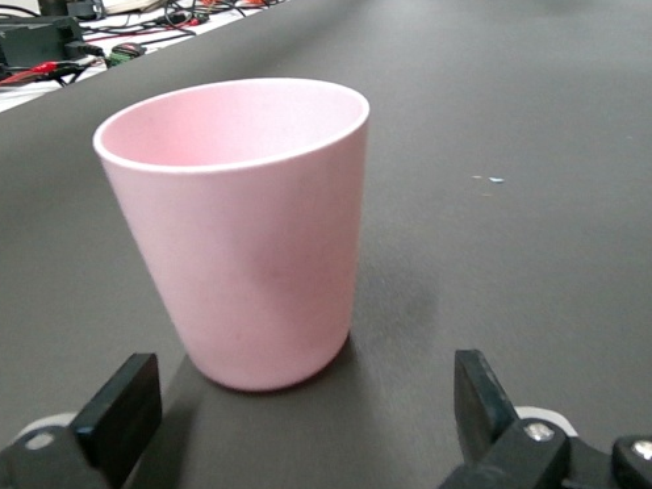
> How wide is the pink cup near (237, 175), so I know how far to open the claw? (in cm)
6.1 cm
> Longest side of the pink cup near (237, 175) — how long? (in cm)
9.9 cm
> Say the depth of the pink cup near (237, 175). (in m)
0.111 m
